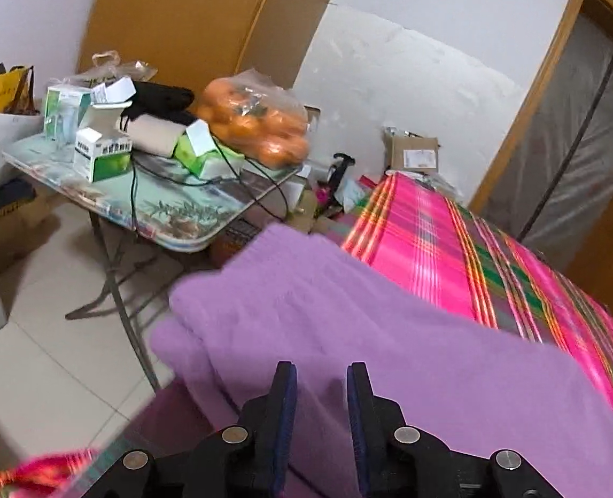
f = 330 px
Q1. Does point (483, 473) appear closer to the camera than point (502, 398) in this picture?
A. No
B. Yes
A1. B.

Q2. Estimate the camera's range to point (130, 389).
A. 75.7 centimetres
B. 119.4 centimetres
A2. A.

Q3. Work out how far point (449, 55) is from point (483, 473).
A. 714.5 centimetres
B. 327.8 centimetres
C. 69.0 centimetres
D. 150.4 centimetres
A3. D.

